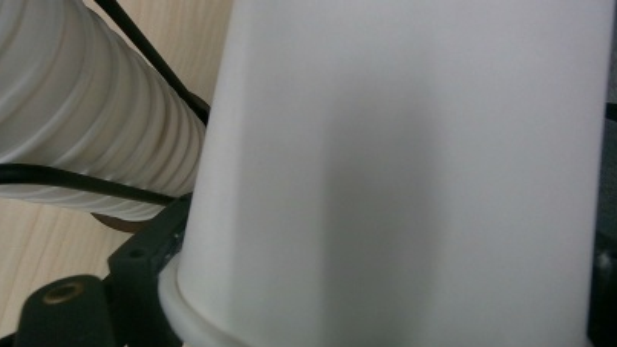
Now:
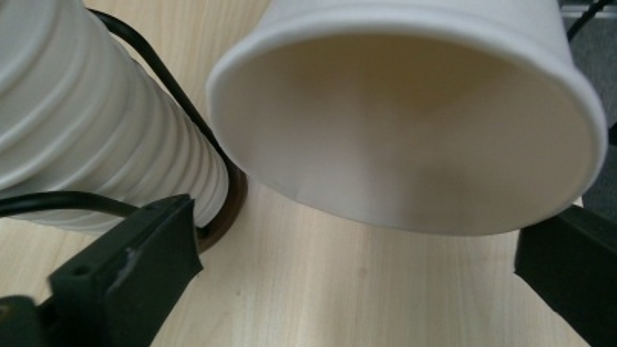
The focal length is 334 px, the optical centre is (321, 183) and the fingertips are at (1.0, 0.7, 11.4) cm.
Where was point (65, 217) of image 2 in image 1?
[22, 191]
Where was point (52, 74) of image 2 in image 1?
out of view
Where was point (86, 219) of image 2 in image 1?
[48, 192]
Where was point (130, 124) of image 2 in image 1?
[88, 89]
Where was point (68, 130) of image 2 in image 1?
[6, 95]
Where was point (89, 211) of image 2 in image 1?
[45, 186]
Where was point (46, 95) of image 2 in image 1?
out of view
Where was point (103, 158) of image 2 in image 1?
[56, 128]
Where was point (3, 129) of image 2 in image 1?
out of view
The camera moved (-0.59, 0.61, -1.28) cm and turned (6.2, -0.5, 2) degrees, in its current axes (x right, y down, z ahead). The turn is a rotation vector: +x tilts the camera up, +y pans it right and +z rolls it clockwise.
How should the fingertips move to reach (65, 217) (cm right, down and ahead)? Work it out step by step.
In image 1: (22, 191)
Lens distortion: small
Corrected for the turn = (22, 191) rotated by (-6.2, 0.5, -2) degrees = (25, 238)
Disparity in x = 25 - 65 = -40 px
Pixels from centre = 25 - 321 = -296 px
Depth = (focal length * move right - pixels from centre * move ahead) / disparity = (334 * (-0.59) - (-296) * (-1.28)) / (-40) = (-197.06 - 378.88) / (-40) = -575.94 / (-40) = 14.4 cm
Right of the camera ≈ -11.2 cm
Down from the camera ≈ 1.5 cm
From the fingertips = (right, down, depth) - fingertips = (-11.2, 1.5, 14.4) - (1.0, 0.7, 11.4) = (-12.2, 0.8, 3.0) cm
Would closing now pinch that exact spot? no
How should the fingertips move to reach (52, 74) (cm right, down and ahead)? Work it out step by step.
In image 1: out of view, so can't triangulate
Depth ≈ 10.3 cm
Right of the camera = (x - centre x) * depth / focal length = (52 - 321) * 10.3 / 334 = -8.3 cm
Down from the camera = (y - centre y) * depth / focal length = (74 - 183) * 10.3 / 334 = -3.4 cm
From the fingertips = (right, down, depth) - fingertips = (-8.3, -3.4, 10.3) - (1.0, 0.7, 11.4) = (-9.3, -4.1, -1.1) cm
Would closing now pinch that exact spot? no
